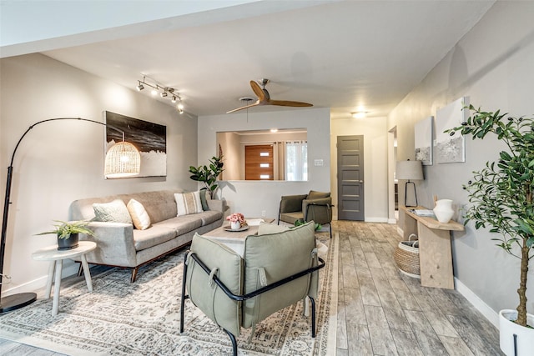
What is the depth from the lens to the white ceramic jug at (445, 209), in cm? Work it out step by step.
Opposite edges: (443, 199), (443, 223)
Real span across the line of sight ≈ 23.4 cm
Span in the image = 223 − 199 = 24 px
Focal length ≈ 250 px
Depth = focal length × real span ÷ span in the image = 250 × 23.4 ÷ 24 = 243.8 cm
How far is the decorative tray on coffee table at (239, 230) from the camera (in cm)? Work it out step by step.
Opposite edges: (223, 229), (249, 227)
Real span across the line of sight ≈ 34.3 cm
Span in the image = √((249 − 223)² + (229 − 227)²) = 26 px
Depth = focal length × real span ÷ span in the image = 250 × 34.3 ÷ 26 = 329.8 cm
